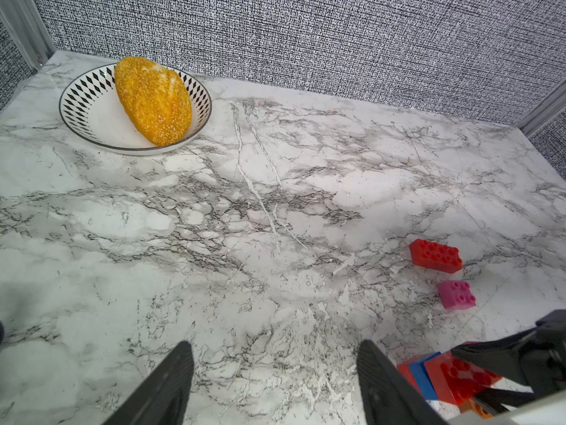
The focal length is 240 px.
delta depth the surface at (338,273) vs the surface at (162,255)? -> 4.1 cm.
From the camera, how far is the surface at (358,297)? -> 30.0 cm.
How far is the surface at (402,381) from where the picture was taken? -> 7.0 cm.
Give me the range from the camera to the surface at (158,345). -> 22.4 cm.
